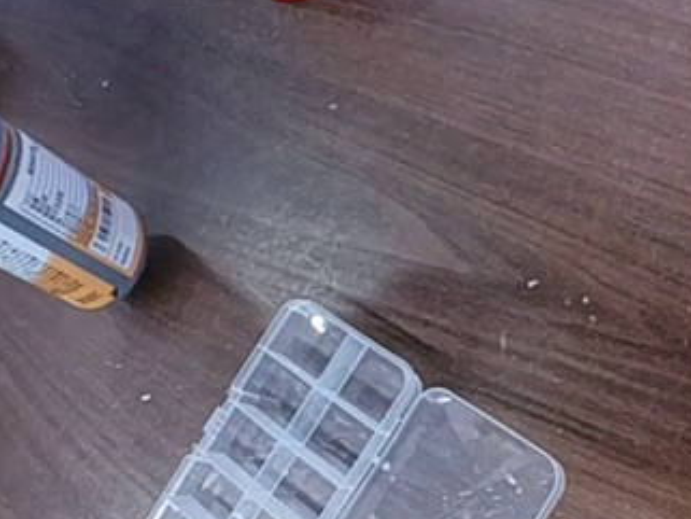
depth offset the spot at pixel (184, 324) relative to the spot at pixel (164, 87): -6cm
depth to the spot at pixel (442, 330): 28cm
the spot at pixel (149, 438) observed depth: 32cm
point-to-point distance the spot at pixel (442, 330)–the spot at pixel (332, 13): 18cm
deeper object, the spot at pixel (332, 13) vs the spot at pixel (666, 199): the spot at pixel (332, 13)
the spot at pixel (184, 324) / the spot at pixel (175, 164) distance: 9cm
